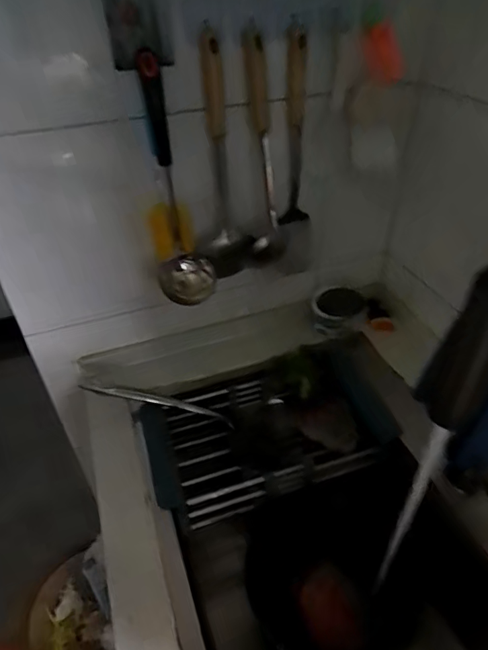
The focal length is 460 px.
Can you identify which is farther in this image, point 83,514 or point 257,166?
point 83,514

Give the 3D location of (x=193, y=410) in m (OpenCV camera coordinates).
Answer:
(-0.087, 0.149, 0.793)

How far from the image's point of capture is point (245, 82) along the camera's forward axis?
61.7 cm

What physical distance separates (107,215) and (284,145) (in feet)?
1.23

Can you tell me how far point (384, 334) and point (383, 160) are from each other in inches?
12.49

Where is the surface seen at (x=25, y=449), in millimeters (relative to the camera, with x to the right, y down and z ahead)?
(-723, 413, 1509)

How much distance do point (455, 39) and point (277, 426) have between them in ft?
2.17

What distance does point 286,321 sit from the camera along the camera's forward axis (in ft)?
2.79

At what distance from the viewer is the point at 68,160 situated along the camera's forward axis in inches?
25.10

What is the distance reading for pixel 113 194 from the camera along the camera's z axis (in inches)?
30.80

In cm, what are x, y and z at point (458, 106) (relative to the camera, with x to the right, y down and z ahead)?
(34.3, -35.0, 72.7)

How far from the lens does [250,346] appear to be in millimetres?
867

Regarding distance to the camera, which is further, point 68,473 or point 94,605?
point 68,473

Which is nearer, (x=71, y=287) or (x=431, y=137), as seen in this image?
(x=431, y=137)

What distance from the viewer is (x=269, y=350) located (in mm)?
865

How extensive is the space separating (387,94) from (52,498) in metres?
1.61

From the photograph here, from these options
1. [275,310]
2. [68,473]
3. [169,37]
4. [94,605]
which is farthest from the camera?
[68,473]

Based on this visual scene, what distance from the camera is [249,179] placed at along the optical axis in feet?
2.24

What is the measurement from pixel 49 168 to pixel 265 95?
334 mm

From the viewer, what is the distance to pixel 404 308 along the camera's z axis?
96.6cm

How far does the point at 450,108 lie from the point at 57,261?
78.2cm

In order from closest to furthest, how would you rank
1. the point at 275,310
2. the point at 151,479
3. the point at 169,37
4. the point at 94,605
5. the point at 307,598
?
the point at 169,37 < the point at 307,598 < the point at 151,479 < the point at 275,310 < the point at 94,605

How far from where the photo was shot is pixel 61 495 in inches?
63.67
